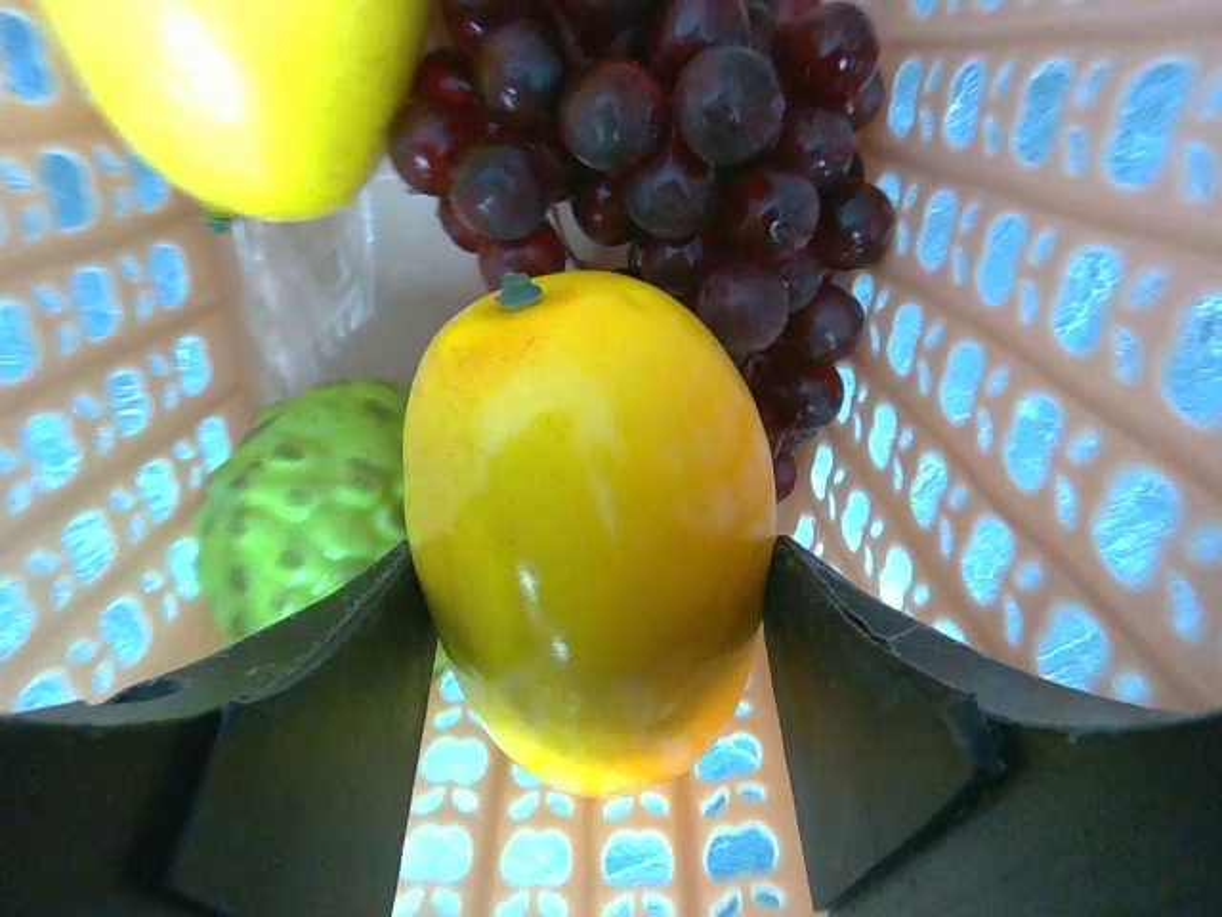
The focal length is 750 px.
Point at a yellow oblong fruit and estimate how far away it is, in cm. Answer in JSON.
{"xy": [583, 440], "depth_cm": 11.4}
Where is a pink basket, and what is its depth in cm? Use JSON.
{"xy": [1070, 287], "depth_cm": 10.6}
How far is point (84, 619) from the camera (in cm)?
15.0
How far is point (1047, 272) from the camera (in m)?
0.111
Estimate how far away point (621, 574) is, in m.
0.116
